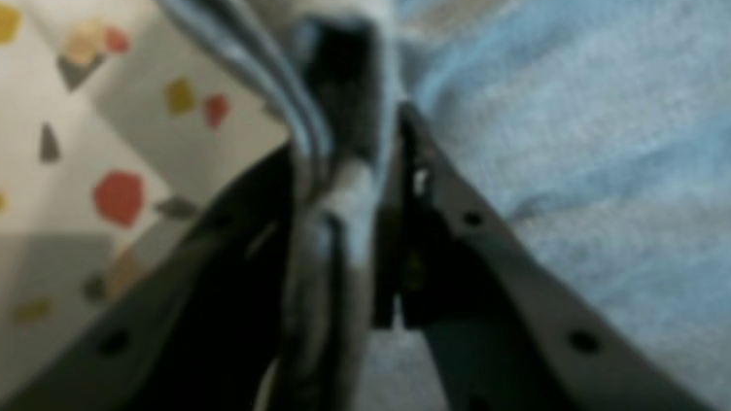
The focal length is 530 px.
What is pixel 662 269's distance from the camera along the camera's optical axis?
14.2 centimetres

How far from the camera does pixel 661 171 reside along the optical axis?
13.9 centimetres

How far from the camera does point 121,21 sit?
123 millimetres

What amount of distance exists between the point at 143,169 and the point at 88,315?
0.136 ft

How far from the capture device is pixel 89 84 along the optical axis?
12.5 centimetres

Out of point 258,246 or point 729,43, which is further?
point 729,43

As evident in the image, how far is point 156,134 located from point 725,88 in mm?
146

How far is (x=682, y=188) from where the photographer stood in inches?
5.56

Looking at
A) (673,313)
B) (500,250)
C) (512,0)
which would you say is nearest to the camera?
(500,250)

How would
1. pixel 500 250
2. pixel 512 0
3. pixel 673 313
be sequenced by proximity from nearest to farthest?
pixel 500 250 → pixel 512 0 → pixel 673 313

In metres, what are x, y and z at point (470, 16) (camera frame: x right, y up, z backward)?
(0.024, 0.044, -0.121)

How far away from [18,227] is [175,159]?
0.136 ft

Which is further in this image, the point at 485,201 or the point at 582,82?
the point at 582,82

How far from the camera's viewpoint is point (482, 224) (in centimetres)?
8.5

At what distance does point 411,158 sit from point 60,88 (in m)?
0.088

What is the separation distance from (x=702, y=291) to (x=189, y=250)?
5.40 inches

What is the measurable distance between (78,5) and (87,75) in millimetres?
16

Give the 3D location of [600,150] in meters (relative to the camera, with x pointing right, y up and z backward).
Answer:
(0.058, 0.014, -0.132)

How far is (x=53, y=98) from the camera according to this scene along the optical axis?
125 millimetres

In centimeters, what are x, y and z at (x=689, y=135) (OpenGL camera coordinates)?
(8.3, 1.8, -13.6)

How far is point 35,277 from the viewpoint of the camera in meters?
0.134

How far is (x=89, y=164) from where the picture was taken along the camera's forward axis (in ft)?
0.426

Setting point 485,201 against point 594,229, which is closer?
point 485,201
